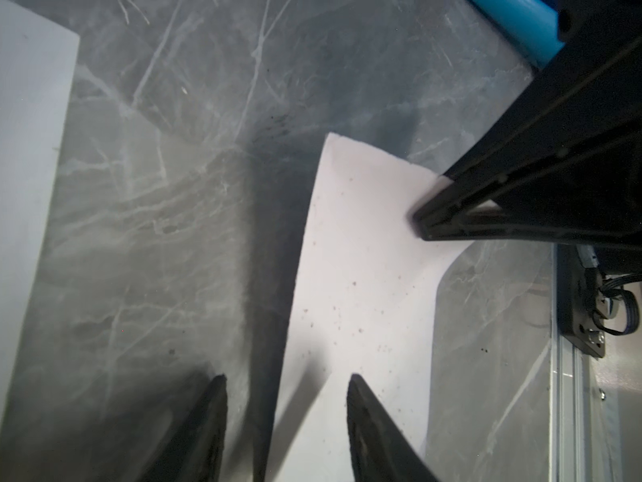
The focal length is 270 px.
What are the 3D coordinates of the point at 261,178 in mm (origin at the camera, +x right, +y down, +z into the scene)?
(-27, -26, 116)

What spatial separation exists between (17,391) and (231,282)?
65 millimetres

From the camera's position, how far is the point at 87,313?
0.075 meters

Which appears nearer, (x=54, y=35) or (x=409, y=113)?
(x=54, y=35)

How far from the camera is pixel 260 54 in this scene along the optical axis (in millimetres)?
125

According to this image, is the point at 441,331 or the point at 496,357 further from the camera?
the point at 496,357

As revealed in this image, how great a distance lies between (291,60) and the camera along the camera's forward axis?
136 mm

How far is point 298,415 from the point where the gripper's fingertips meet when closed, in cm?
2.2

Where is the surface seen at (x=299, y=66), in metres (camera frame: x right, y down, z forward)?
(-0.012, -0.085, 0.138)

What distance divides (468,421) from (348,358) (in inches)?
3.93

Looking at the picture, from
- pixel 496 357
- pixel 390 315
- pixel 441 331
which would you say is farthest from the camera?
pixel 496 357

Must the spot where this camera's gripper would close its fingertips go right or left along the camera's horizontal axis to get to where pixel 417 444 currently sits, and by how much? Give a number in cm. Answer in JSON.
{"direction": "right", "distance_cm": 6.0}

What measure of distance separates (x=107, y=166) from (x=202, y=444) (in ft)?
0.279

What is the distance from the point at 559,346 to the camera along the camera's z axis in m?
0.258

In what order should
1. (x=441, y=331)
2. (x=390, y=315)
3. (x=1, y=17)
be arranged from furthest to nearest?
(x=441, y=331) → (x=390, y=315) → (x=1, y=17)

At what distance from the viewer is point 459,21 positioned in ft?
0.810

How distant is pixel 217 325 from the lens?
0.319ft

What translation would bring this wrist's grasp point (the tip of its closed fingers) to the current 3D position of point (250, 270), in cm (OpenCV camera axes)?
(-1.8, -3.8, 1.2)

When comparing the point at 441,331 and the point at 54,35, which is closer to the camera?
the point at 54,35

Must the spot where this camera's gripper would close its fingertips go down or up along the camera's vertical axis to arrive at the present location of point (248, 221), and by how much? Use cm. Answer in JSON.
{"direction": "up", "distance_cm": 5.6}

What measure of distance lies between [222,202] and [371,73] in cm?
12.6

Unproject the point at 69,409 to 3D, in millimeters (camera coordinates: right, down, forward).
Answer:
(-73, 46, 70)

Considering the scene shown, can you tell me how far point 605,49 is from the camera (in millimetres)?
91

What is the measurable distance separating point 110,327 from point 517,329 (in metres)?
0.256

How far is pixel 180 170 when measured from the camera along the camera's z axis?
97 millimetres

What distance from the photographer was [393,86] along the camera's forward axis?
18.0 centimetres

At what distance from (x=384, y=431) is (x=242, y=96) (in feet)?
0.414
